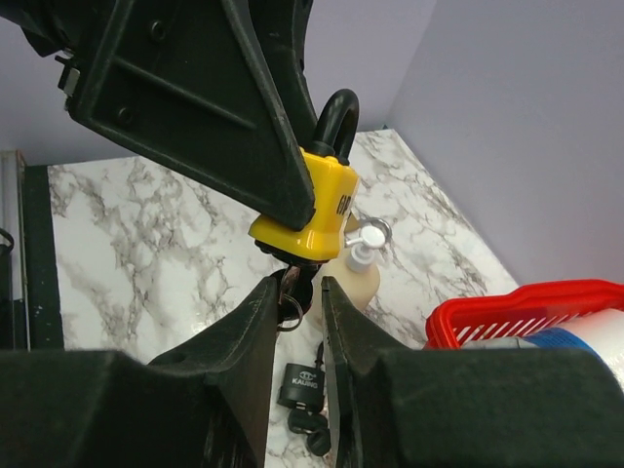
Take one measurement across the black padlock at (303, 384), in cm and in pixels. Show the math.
Real size ~ 4.7 cm
Edge pixels: (299, 405), (308, 366)
Size in the image = sqrt((308 - 299)**2 + (405 - 366)**2) = 40 px
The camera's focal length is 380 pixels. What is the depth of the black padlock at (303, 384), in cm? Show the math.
Distance = focal length * real size / size in the image = 380 * 4.7 / 40 = 44.6 cm
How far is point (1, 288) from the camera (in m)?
0.472
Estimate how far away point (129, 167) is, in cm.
65.2
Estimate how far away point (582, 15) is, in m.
0.524
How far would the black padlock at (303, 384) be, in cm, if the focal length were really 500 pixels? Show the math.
Distance = focal length * real size / size in the image = 500 * 4.7 / 40 = 58.8 cm
